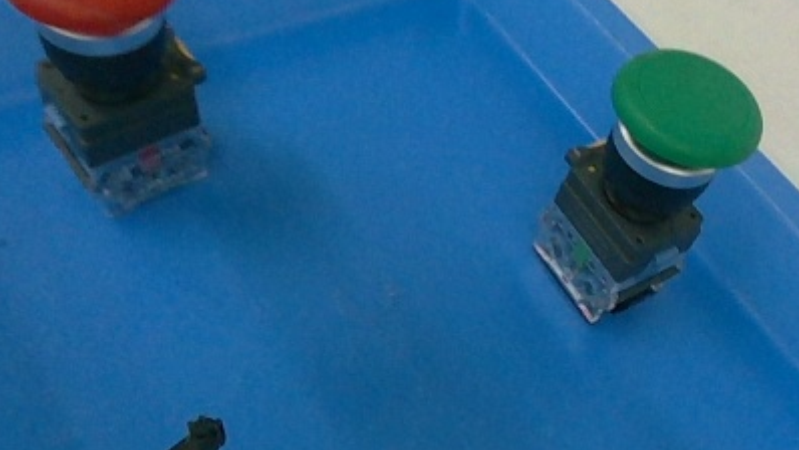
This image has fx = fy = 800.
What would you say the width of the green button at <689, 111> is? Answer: 3.8 centimetres
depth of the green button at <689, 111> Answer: 19.5 centimetres
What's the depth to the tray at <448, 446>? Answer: 21.4 centimetres
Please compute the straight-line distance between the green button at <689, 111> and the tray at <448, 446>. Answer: 10.7 centimetres
